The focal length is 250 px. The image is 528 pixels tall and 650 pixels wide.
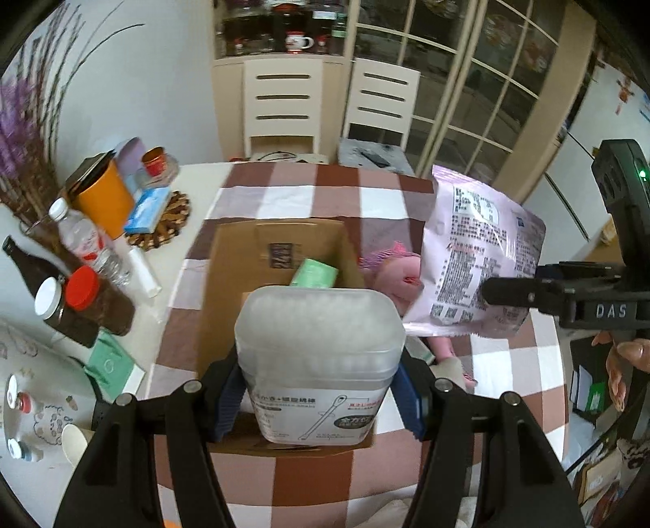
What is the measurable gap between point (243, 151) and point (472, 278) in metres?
1.310

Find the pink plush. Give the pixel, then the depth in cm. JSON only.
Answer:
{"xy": [400, 272], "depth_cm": 32.1}

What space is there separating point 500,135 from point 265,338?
197.9 cm

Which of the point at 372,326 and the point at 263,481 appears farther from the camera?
the point at 263,481

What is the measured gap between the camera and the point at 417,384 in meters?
0.075

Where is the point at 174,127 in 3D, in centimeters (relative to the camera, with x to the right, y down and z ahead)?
(-52.2, -52.0, 67.8)

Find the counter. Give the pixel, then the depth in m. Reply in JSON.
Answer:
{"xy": [507, 365], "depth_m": 0.346}

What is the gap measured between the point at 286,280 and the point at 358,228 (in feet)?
0.657

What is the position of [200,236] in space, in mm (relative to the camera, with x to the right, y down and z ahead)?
(-229, -69, 442)

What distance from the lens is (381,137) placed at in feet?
4.167

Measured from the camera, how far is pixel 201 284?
15.35 inches

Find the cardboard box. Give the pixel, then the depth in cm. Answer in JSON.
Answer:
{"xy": [280, 260], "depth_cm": 31.1}

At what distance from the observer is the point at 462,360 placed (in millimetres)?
352

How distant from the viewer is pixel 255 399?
0.094 metres

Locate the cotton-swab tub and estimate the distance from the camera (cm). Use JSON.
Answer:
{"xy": [320, 358], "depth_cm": 7.9}

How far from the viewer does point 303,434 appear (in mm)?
104

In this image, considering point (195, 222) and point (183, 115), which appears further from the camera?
point (183, 115)

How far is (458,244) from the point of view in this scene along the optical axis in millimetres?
143

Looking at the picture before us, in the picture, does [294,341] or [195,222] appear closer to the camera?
[294,341]

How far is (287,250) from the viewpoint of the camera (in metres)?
0.296

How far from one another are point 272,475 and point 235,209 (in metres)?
0.478
